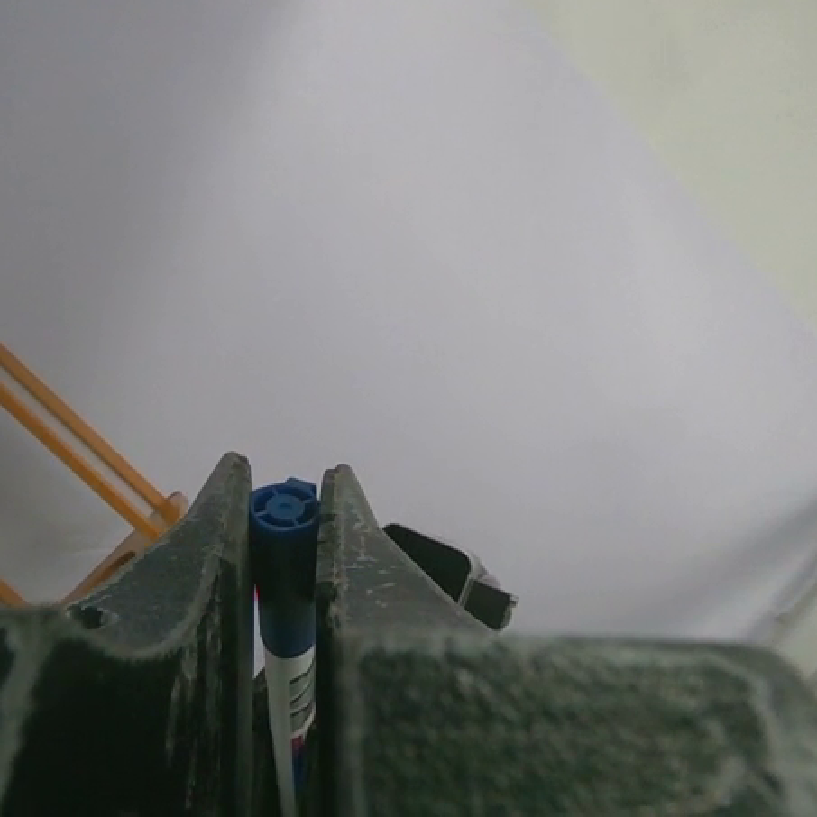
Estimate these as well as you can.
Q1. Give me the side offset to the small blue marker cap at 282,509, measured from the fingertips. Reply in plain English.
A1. Maybe 0.1 centimetres to the left.

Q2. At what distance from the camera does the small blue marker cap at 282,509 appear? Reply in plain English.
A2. Maybe 12.1 centimetres.

